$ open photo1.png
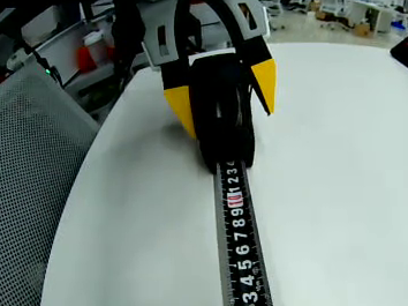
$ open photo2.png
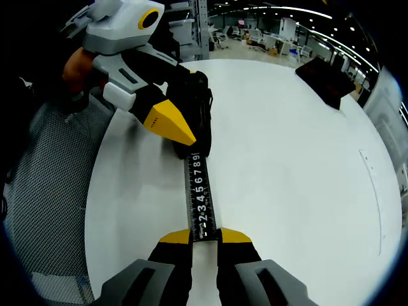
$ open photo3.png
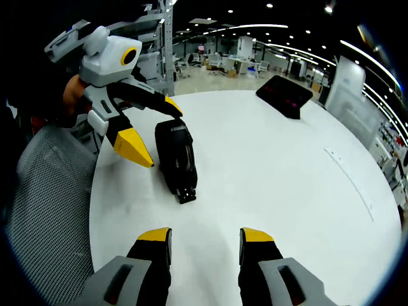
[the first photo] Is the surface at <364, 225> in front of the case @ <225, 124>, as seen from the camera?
Yes
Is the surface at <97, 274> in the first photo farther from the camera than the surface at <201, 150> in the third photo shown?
No
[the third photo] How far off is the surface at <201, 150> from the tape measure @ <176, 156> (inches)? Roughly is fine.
3 in
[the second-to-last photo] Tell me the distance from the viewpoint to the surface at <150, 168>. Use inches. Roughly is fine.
6 in
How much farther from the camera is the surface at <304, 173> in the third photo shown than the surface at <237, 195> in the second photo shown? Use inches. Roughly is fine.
3 in
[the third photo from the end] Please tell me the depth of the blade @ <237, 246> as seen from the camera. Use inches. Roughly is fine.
5 in
